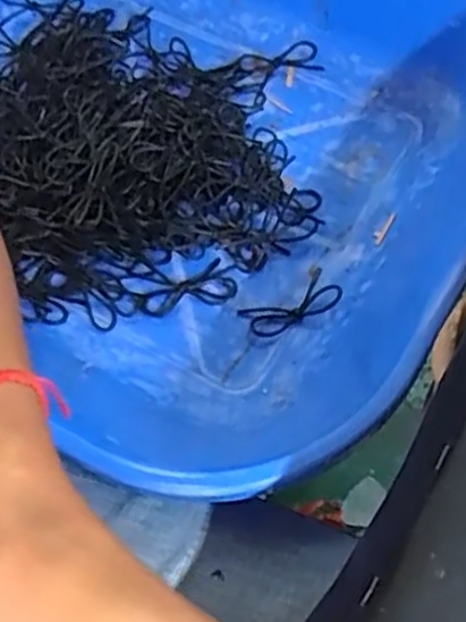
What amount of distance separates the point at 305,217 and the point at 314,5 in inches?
8.45

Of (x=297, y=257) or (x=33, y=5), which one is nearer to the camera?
(x=297, y=257)

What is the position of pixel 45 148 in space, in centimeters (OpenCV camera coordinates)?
(-14.4, -12.7, 62.6)

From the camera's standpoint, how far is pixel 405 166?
63.5 centimetres

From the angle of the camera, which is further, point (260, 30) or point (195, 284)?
point (260, 30)

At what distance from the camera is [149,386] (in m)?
0.572

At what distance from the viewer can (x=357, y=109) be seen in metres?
0.684

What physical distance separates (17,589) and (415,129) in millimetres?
559

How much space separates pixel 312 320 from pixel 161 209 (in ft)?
0.482

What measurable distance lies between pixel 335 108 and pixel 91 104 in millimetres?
208

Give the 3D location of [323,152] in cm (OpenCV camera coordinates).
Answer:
(7.7, -13.3, 66.0)

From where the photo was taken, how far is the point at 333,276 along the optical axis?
599mm

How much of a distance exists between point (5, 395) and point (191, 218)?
40.0 centimetres

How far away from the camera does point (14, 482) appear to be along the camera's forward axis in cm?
21.3

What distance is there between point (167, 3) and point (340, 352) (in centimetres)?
42.1

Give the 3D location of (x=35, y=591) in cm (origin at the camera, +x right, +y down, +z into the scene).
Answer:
(-4.5, 6.4, 18.6)

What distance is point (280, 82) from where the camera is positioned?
0.714 m

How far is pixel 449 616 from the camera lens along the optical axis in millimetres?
244

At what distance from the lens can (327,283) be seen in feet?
1.959

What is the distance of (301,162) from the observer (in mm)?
656
